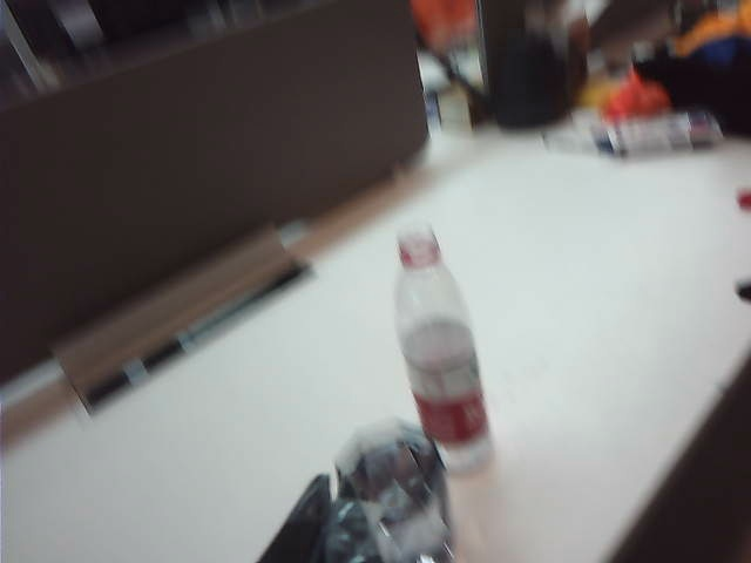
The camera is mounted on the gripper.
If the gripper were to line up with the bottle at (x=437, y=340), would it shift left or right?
right

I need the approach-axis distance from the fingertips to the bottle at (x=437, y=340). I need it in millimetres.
285 mm

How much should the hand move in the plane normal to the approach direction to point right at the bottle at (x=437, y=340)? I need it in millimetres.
right 48 mm / down 167 mm

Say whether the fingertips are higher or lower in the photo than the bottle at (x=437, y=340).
lower

